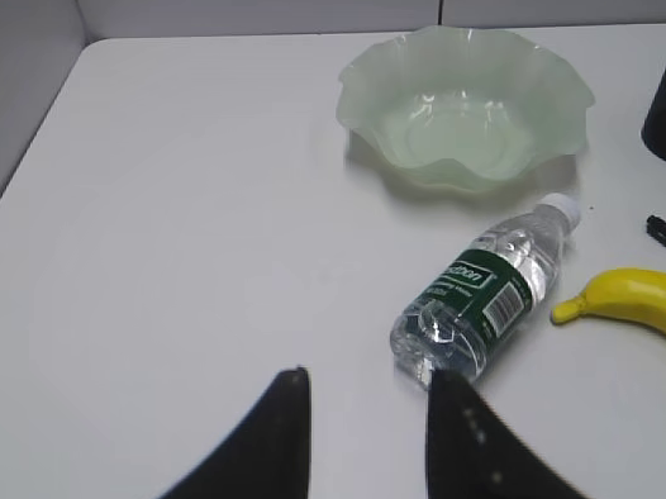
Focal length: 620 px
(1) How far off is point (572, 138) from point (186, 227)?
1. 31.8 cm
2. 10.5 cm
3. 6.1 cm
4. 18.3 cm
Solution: 1. 31.8 cm
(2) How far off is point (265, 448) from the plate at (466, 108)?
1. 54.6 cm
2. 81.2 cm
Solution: 1. 54.6 cm
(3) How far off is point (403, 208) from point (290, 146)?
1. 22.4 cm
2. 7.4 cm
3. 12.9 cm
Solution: 3. 12.9 cm
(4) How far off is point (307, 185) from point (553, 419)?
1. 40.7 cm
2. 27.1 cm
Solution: 2. 27.1 cm
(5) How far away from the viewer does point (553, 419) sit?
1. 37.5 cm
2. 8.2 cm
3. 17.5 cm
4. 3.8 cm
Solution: 1. 37.5 cm
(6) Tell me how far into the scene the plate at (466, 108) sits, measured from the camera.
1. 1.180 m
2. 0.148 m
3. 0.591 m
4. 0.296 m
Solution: 3. 0.591 m
